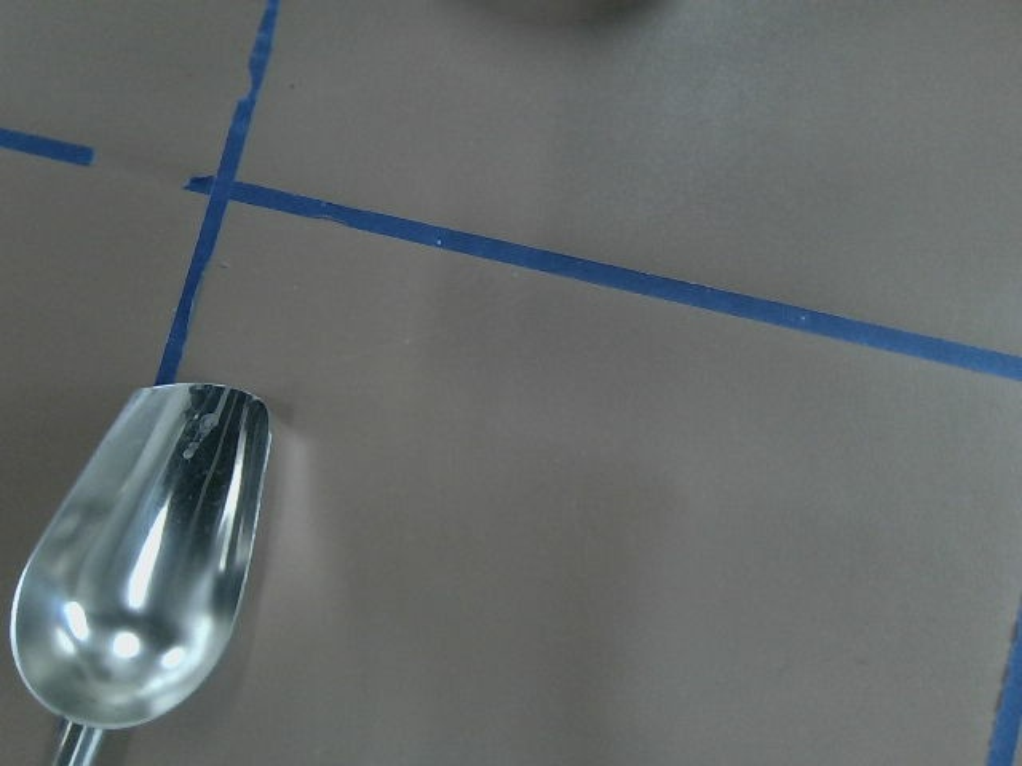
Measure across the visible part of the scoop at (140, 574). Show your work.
Physical span ≈ 9.1 cm
Opposite edges: (35, 548), (239, 599)
Span in pixels = sqrt((239 - 35)^2 + (599 - 548)^2) = 210 px
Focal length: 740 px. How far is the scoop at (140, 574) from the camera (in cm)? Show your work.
Distance from the camera = focal length * physical span / span in pixels = 740 * 9.1 / 210 = 32.1 cm
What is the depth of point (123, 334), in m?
0.37
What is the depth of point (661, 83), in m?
0.35
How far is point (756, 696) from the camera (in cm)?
31.9
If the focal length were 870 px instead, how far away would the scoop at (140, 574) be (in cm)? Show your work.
Distance from the camera = focal length * physical span / span in pixels = 870 * 9.1 / 210 = 37.7 cm
